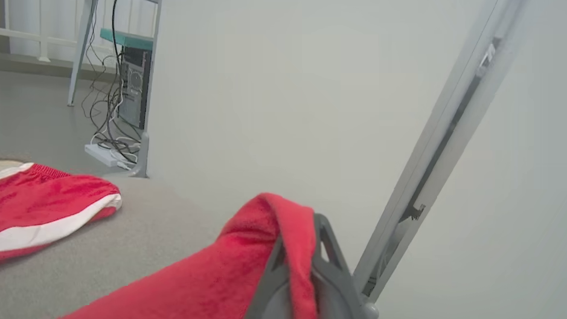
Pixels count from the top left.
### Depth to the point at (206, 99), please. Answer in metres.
Roughly 0.946 m from the viewpoint.

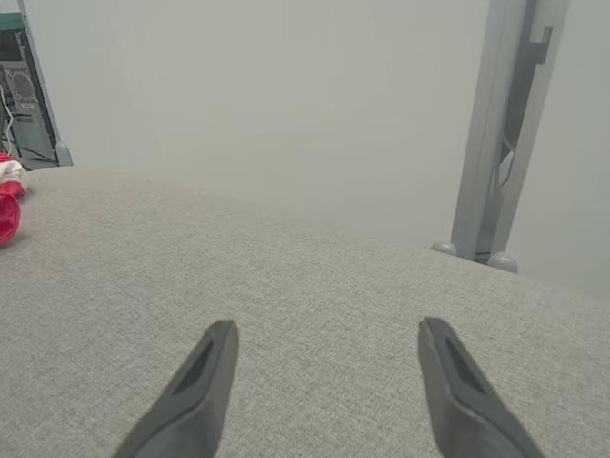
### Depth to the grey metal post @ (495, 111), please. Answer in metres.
Roughly 0.532 m from the viewpoint.

